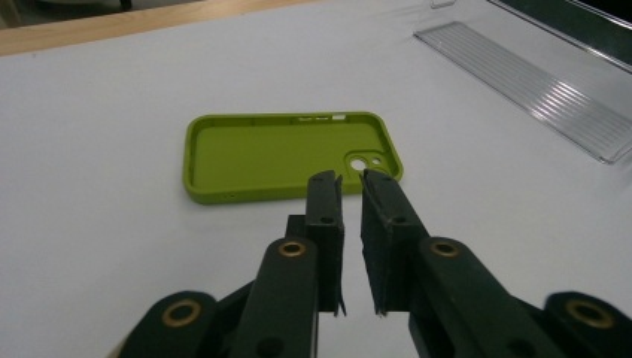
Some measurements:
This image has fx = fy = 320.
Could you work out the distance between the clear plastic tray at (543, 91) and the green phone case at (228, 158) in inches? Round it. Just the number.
13
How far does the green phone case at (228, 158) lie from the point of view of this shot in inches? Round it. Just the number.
9
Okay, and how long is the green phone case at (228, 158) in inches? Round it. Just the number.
6
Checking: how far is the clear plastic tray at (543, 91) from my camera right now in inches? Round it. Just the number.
14
